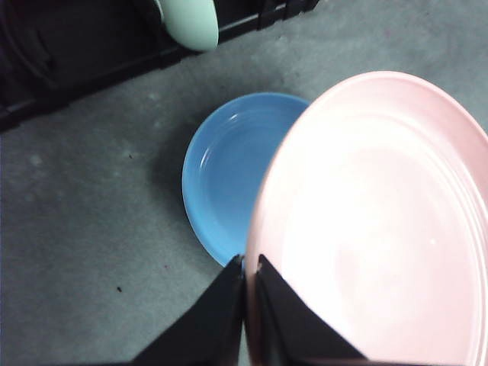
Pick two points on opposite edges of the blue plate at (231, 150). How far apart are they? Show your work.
Real size ≈ 16.1 cm
Edges: (199, 239), (263, 93)
Size in pixels = √((263 - 199)² + (239 - 93)²) = 159 px
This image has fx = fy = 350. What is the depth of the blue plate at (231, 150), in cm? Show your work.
Depth = focal length × real size / size in pixels = 350 × 16.1 / 159 = 35.4 cm
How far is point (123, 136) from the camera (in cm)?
33.9
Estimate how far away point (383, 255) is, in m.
0.204
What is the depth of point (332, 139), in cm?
18.9
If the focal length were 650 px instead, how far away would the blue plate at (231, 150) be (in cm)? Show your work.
Depth = focal length × real size / size in pixels = 650 × 16.1 / 159 = 65.8 cm
